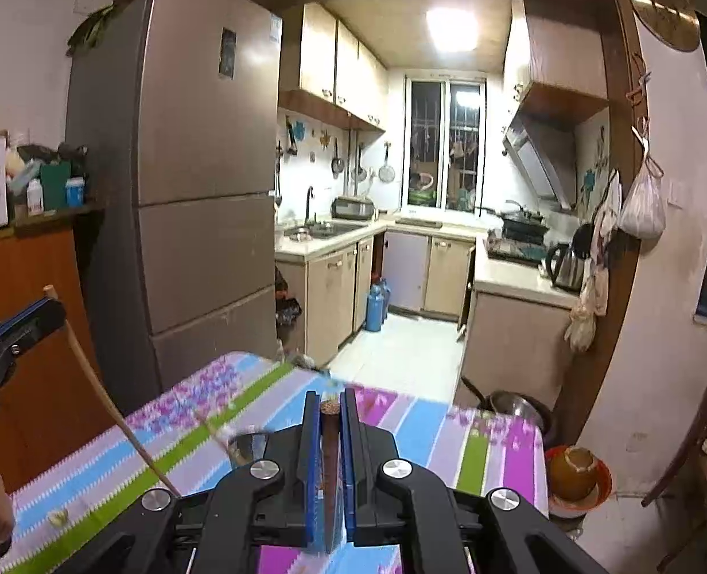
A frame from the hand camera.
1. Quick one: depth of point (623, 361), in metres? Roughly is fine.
~1.00 m
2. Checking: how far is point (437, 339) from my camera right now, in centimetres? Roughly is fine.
~272 cm
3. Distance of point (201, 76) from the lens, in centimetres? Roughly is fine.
~79 cm
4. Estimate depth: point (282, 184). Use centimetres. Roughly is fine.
~236 cm
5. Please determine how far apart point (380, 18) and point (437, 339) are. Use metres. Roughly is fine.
~2.43 m
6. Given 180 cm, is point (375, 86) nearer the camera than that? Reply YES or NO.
NO
